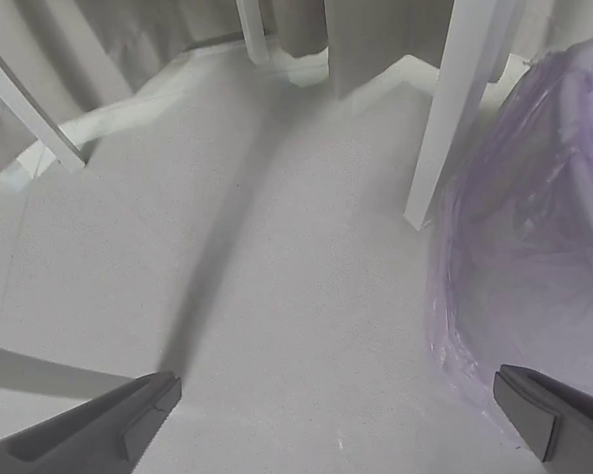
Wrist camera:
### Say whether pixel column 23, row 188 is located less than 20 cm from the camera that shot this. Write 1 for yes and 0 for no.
0

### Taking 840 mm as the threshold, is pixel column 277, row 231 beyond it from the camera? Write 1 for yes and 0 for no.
0

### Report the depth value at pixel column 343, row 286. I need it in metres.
0.35 m

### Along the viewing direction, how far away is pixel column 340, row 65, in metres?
0.39 m

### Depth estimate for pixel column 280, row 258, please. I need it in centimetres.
37 cm

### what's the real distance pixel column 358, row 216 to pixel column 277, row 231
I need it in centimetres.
9 cm

